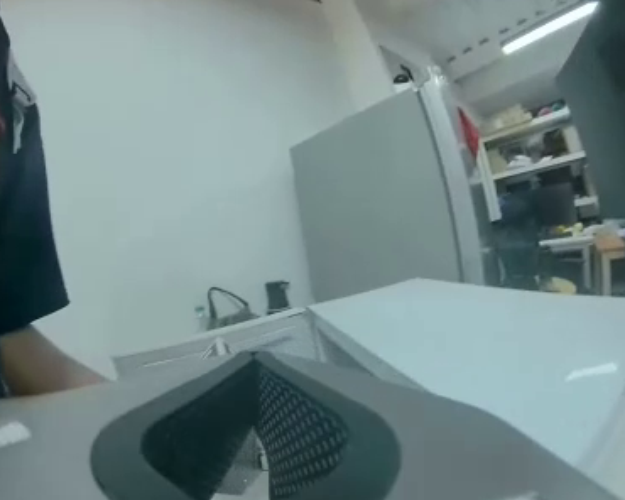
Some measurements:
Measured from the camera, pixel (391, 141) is 0.672 m away.
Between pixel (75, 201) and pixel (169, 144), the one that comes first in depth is pixel (75, 201).
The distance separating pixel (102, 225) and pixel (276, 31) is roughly 1.302 m.
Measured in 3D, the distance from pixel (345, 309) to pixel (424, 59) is 2.135 m.
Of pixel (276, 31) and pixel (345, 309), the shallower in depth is pixel (345, 309).
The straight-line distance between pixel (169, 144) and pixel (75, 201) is 0.376 m.
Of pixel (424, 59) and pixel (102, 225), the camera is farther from pixel (424, 59).
